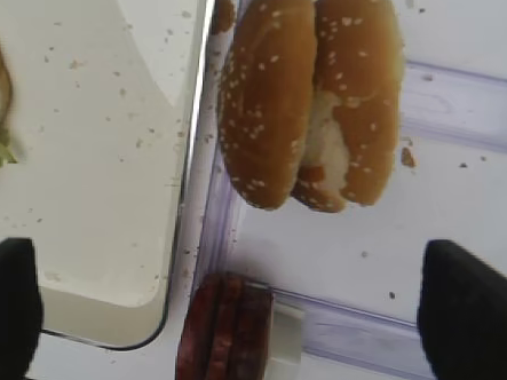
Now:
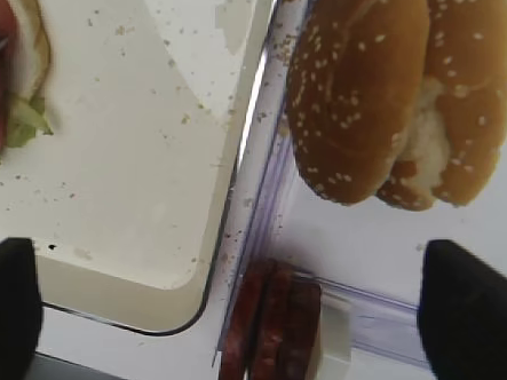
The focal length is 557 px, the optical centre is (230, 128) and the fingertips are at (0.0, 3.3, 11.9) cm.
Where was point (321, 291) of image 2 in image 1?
[272, 299]
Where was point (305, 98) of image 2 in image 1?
[225, 115]
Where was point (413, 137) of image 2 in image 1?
[320, 146]
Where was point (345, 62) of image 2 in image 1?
[250, 81]
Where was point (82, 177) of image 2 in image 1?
[47, 203]
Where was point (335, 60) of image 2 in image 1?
[244, 79]
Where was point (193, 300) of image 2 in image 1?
[155, 314]
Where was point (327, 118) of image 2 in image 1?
[241, 131]
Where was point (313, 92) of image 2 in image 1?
[229, 109]
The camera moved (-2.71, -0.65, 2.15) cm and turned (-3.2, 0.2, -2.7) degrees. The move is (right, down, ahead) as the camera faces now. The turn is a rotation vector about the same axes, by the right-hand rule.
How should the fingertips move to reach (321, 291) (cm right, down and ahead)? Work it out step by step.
In image 1: (272, 299)
Lens distortion: small
Corrected for the turn = (272, 299) rotated by (3.2, -0.2, 2.7) degrees = (262, 267)
Disparity in x = 262 − 321 = -59 px
Pixels from centre = 262 − 230 = 32 px
Depth = (focal length × move right − pixels from centre × move ahead) ÷ disparity = (557 × (-2.71) − 32 × 2.15) ÷ (-59) = (-1509.47 − 68.8) ÷ (-59) = -1578.27 ÷ (-59) = 26.8 cm
Right of the camera = (x − centre x) × depth ÷ focal length = (321 − 230) × 26.8 ÷ 557 = 4.4 cm
Down from the camera = (y − centre y) × depth ÷ focal length = (291 − 128) × 26.8 ÷ 557 = 7.8 cm
Offset = (right, down, depth) − fingertips = (4.4, 7.8, 26.8) − (0.0, 3.3, 11.9) = (4.4, 4.5, 14.9) cm
Between the fingers? no
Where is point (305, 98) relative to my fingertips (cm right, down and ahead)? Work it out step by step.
In image 1: (225, 115)
Lens distortion: small
Corrected for the turn = (225, 115) rotated by (3.2, -0.2, 2.7) degrees = (224, 84)
Disparity in x = 224 − 305 = -81 px
Pixels from centre = 224 − 230 = -6 px
Depth = (focal length × move right − pixels from centre × move ahead) ÷ disparity = (557 × (-2.71) − (-6) × 2.15) ÷ (-81) = (-1509.47 − (-12.9)) ÷ (-81) = -1496.57 ÷ (-81) = 18.5 cm
Right of the camera = (x − centre x) × depth ÷ focal length = (305 − 230) × 18.5 ÷ 557 = 2.5 cm
Down from the camera = (y − centre y) × depth ÷ focal length = (98 − 128) × 18.5 ÷ 557 = -1.0 cm
Offset = (right, down, depth) − fingertips = (2.5, -1.0, 18.5) − (0.0, 3.3, 11.9) = (2.5, -4.3, 6.6) cm
Between the fingers? no
